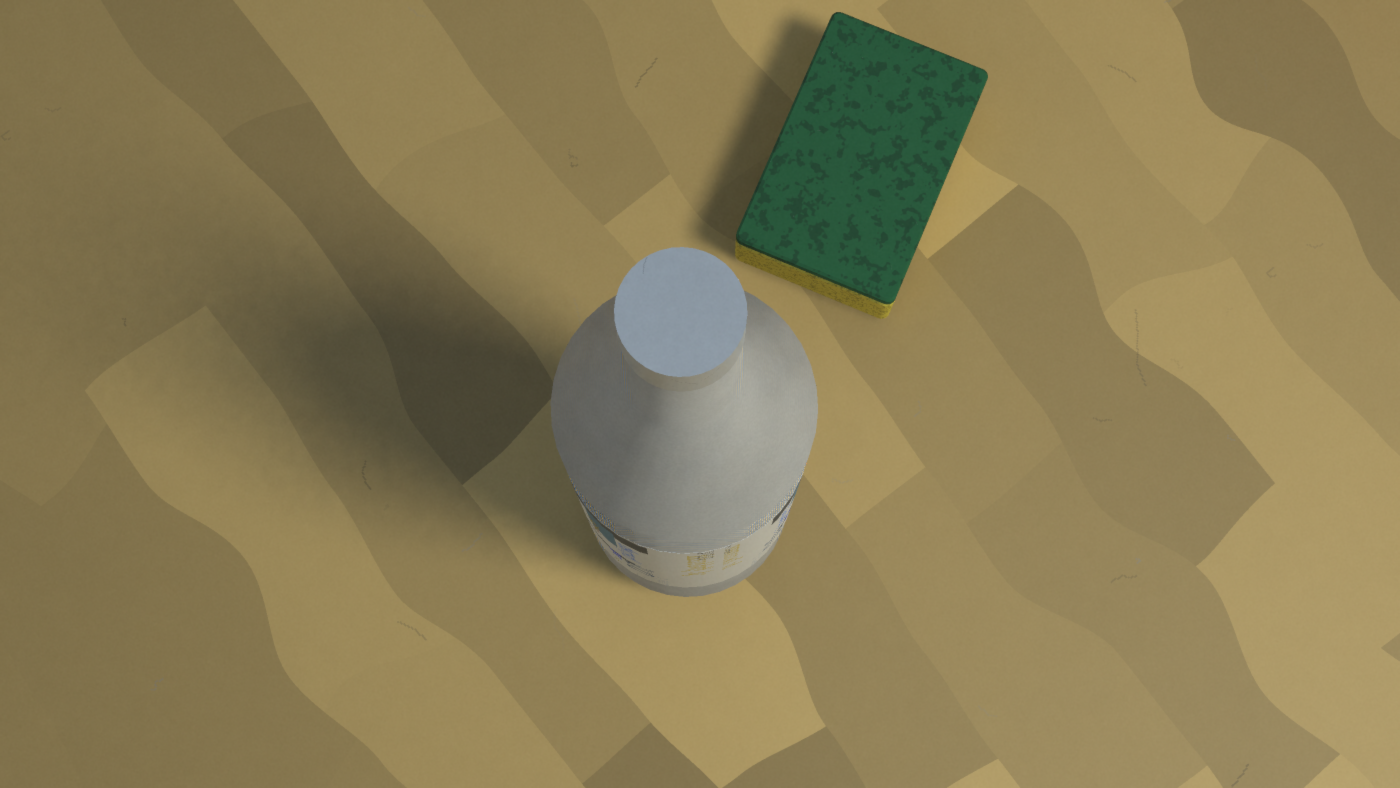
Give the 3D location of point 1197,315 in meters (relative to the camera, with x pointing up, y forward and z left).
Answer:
(0.030, 0.739, -0.192)

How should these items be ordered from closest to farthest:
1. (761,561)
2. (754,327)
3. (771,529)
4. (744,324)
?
(744,324) < (754,327) < (771,529) < (761,561)

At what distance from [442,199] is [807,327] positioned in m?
0.151

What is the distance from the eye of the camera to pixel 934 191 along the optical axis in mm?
717

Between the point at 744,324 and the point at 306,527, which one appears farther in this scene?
the point at 306,527

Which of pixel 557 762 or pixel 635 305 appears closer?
pixel 635 305

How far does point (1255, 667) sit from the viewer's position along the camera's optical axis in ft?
2.339

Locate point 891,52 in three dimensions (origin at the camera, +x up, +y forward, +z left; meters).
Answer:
(0.130, 0.727, -0.073)

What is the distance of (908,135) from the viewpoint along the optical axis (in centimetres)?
72.1

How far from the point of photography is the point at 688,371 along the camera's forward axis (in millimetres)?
427

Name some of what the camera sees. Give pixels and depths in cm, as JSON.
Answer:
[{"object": "sponge", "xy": [859, 164], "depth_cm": 71.9}]

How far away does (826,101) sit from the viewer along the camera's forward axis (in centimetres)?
72.3

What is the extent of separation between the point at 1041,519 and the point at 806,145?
167mm

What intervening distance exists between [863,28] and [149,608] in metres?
0.348

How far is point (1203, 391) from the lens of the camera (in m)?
0.733

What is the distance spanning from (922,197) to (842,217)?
31mm

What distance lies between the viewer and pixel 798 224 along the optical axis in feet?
2.343

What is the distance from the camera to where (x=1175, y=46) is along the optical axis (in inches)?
29.91
